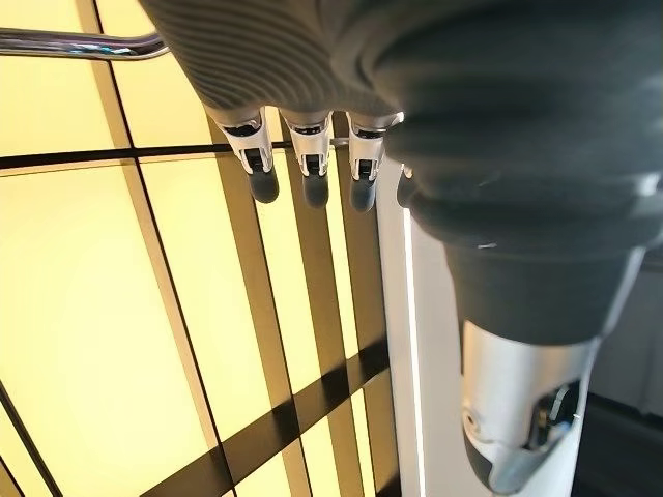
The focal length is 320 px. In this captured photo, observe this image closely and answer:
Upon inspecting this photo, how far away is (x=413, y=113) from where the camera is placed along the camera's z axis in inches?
2.43

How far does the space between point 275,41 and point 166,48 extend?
0.452 meters

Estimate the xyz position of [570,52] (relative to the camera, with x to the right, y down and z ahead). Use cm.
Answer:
(3.0, -2.8, 4.2)

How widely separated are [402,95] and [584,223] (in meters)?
0.038

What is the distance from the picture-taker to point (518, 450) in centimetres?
7.4

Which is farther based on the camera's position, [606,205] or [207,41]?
[207,41]

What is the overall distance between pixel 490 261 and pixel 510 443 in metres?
0.044

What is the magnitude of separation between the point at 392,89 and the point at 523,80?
0.024 m

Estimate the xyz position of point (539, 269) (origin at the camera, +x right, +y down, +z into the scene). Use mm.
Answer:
(35, 0, 57)

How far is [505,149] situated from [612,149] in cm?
1.4

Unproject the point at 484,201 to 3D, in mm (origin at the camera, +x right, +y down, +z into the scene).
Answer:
(26, -12, 57)

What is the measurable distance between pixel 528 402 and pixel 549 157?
5.2 cm

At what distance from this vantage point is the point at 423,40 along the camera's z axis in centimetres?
4.9

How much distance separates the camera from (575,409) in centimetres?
6.8

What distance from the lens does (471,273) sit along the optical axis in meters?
0.066

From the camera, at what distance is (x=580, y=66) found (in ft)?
0.140

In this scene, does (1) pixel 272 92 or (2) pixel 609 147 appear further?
(1) pixel 272 92

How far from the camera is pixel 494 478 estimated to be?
0.268 feet

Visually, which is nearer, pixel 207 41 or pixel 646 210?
pixel 646 210

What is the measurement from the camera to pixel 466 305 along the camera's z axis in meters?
0.072

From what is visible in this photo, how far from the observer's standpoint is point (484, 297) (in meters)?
0.068
